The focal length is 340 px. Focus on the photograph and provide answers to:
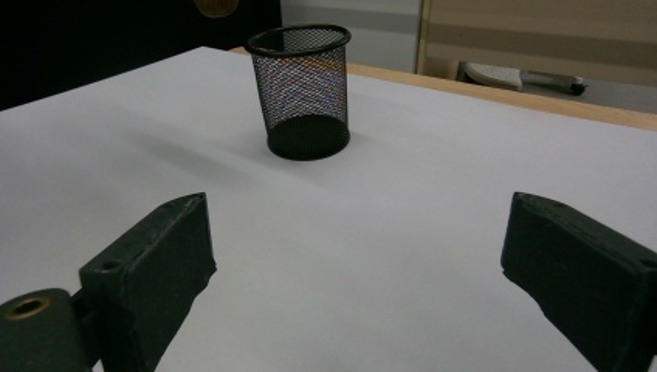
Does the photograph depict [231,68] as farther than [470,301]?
Yes

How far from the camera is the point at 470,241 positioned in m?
0.22

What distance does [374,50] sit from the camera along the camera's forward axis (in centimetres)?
153.7

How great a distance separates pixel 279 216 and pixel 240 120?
176 millimetres

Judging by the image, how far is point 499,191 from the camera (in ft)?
0.86

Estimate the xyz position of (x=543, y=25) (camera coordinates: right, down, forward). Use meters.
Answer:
(0.747, -0.556, 1.160)

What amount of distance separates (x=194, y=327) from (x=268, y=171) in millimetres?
150

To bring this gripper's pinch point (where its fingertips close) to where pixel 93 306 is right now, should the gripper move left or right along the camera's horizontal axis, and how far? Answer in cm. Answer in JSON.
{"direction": "left", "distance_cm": 5.0}

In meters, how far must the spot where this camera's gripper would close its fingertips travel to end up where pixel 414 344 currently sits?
0.10

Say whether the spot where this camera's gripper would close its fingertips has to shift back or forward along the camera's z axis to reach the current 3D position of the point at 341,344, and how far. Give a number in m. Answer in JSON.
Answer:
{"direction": "forward", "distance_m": 0.061}

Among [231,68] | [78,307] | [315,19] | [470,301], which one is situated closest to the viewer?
[78,307]

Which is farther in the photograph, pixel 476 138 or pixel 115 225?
pixel 476 138

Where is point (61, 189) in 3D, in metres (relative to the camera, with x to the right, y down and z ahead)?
(-0.236, 0.004, 0.296)

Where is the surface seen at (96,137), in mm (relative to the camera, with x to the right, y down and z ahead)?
(-257, -54, 372)

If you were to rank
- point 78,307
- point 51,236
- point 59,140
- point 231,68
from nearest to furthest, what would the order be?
point 78,307 → point 51,236 → point 59,140 → point 231,68

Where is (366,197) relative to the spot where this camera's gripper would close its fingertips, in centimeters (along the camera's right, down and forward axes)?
(2.2, 0.3, 15.3)

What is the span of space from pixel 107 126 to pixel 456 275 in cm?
40.4

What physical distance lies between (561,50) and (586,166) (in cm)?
117.0

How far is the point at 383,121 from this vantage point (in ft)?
1.20

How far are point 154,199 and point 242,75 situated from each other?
290 millimetres

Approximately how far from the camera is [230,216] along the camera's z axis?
25.6cm

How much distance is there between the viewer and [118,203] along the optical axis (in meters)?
0.28

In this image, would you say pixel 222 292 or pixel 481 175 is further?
pixel 481 175

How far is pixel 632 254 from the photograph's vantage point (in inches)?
2.49

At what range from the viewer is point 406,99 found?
1.332 feet

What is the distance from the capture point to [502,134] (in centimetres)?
33.0

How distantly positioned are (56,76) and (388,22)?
118.7 centimetres
